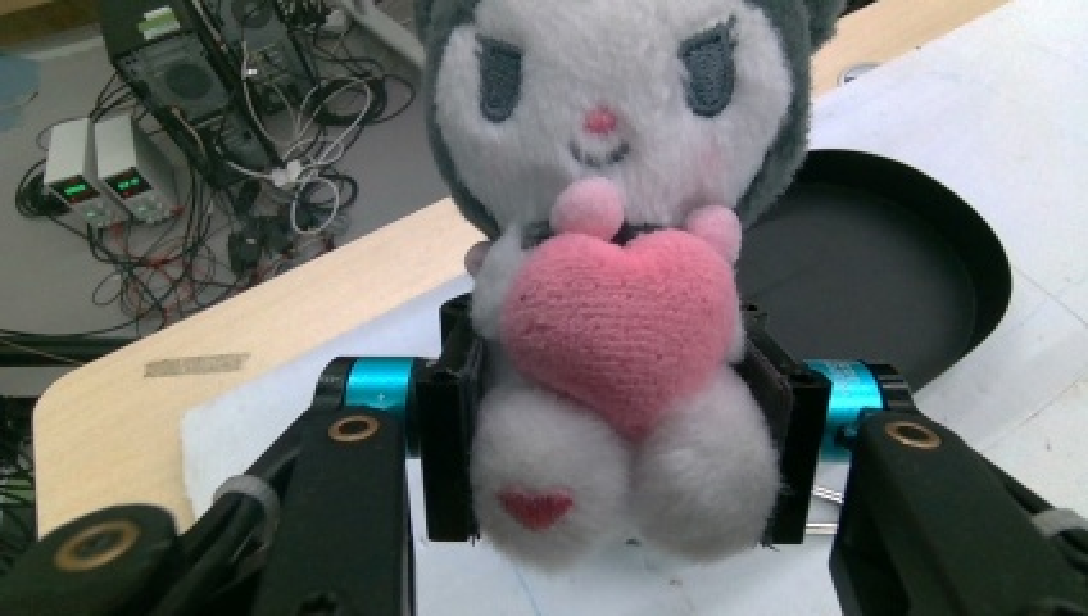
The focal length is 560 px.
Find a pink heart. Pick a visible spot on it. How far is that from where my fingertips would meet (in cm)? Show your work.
Where the fingertips would meet: pixel (595, 339), depth ≈ 11.2 cm
Pink heart: pixel (617, 322), depth ≈ 5.4 cm
Forward = object depth - fingertip depth = 5.4 - 11.2 = -5.8 cm
Right of the fingertips ≈ -0.3 cm
Down from the fingertips ≈ -0.5 cm
Distance = √(forward² + right² + down²) = √((-5.8)² + (-0.3)² + (-0.5)²) = 5.8 cm
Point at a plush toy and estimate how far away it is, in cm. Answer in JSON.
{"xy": [617, 109], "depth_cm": 6.1}
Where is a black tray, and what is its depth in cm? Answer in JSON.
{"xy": [873, 275], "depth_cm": 33.1}
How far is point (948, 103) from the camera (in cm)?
40.8
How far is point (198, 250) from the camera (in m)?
1.237
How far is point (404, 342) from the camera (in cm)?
33.2
